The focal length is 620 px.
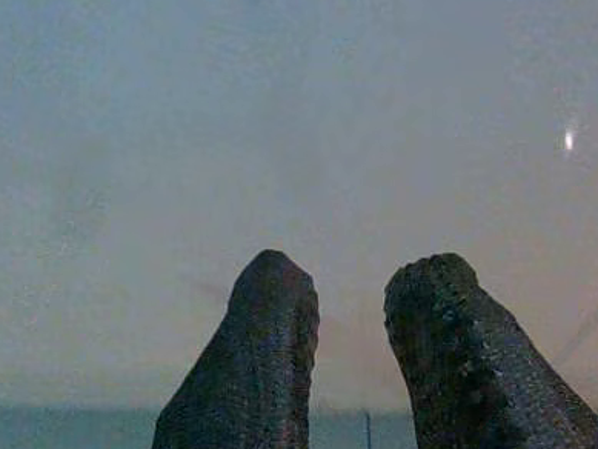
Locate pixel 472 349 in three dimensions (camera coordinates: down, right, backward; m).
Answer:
(0.014, 0.020, -0.070)

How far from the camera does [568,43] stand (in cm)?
25.1

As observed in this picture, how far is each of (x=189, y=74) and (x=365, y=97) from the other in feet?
0.254

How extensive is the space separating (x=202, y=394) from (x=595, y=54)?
247 mm

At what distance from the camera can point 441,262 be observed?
92mm

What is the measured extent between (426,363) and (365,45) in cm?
19.5

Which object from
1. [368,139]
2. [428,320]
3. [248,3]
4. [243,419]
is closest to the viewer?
[243,419]

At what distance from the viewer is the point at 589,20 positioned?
0.241 metres

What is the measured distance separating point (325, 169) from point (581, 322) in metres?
0.263

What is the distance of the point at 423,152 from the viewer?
307mm

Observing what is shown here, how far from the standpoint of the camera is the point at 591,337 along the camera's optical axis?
1.571ft

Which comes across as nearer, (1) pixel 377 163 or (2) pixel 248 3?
(2) pixel 248 3

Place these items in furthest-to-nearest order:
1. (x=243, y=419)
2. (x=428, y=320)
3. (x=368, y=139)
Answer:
1. (x=368, y=139)
2. (x=428, y=320)
3. (x=243, y=419)

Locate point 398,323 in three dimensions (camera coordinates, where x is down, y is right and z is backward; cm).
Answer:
(1.6, 1.6, -9.6)

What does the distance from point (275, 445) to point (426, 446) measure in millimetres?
32

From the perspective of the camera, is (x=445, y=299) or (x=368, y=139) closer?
(x=445, y=299)

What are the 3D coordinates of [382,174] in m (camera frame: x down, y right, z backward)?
(-0.026, 0.043, -0.321)

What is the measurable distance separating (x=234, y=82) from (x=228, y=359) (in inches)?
8.64

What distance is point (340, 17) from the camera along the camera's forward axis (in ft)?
0.805

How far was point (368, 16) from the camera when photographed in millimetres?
244

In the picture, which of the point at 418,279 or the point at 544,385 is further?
the point at 418,279

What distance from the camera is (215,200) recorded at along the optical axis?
347mm

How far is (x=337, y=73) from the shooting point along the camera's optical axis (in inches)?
10.52
